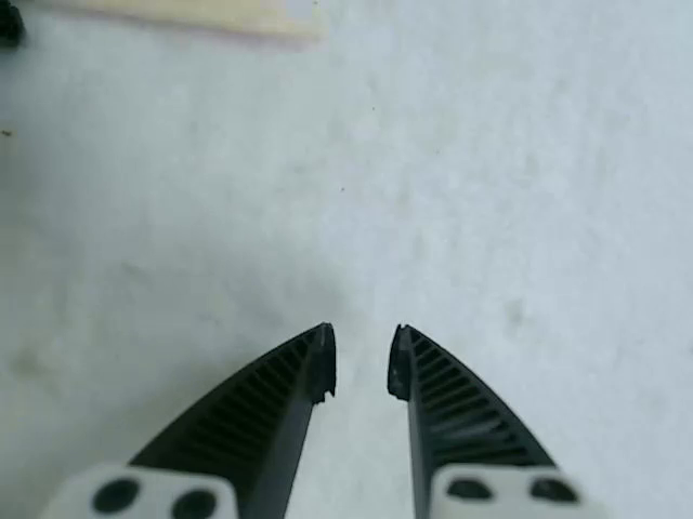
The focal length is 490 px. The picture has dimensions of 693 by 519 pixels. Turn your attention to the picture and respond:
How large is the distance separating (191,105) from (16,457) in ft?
0.40

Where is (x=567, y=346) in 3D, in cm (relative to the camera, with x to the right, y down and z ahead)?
(8.7, 3.6, 20.4)

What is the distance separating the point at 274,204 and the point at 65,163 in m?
0.07

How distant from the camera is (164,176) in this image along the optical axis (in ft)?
0.53

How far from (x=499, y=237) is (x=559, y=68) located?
7.6cm

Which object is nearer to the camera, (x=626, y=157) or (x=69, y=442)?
(x=69, y=442)

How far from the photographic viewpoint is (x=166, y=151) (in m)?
0.16

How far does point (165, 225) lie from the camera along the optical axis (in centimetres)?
16.0

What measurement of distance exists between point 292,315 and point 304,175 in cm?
5.0

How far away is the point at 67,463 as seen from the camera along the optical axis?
0.490ft

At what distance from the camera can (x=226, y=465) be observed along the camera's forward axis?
0.09 m

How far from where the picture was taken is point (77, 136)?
0.505ft

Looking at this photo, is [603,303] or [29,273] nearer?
[29,273]

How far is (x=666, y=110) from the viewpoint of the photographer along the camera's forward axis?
8.67 inches

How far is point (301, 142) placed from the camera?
0.17m

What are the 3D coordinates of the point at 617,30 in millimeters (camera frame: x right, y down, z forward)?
(112, -99, 212)

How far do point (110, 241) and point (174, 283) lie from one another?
2.3 cm

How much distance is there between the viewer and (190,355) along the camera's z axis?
160 mm

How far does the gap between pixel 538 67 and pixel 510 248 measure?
0.07m

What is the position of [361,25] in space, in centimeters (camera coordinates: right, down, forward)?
(0.1, -8.6, 17.8)
